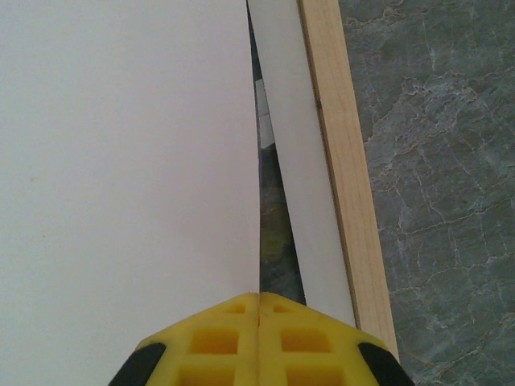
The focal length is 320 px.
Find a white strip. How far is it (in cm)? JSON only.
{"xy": [276, 20], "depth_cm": 16.9}
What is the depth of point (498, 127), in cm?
19.0
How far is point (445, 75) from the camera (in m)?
0.19
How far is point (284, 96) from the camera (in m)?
0.17
